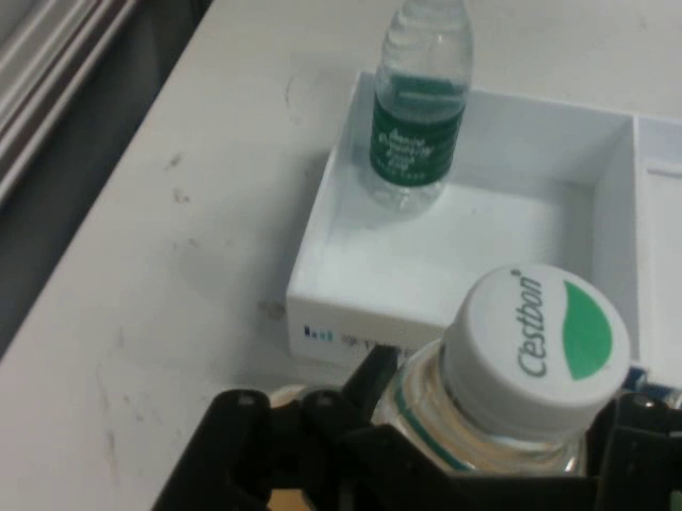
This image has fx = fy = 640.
- Can you see the white box?
= yes
- Camera-to-point at (469, 132) range in inches? Number only.
= 19.0
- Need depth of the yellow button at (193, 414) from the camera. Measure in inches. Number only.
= yellow button not visible
